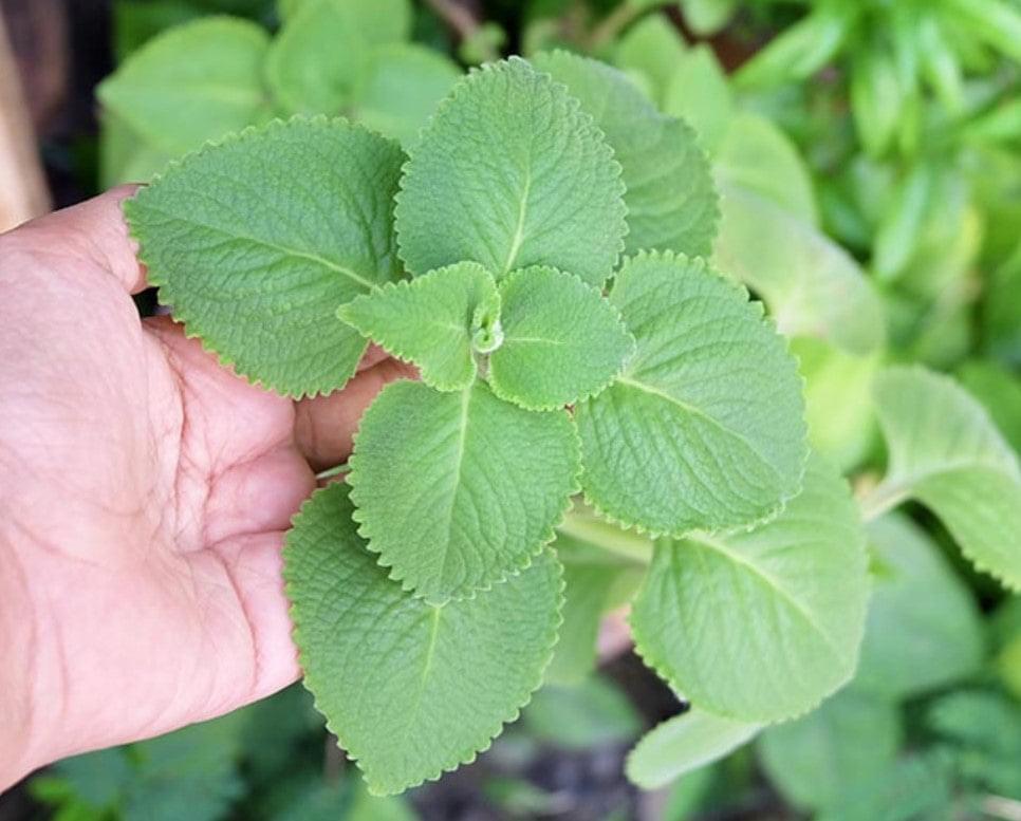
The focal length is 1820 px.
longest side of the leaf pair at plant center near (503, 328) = 2.1 inches.
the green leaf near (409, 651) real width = 2.0 inches.
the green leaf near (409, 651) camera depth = 13.4 inches.
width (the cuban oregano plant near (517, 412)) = 5.5 inches.
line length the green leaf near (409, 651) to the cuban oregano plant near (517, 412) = 2.0 inches.
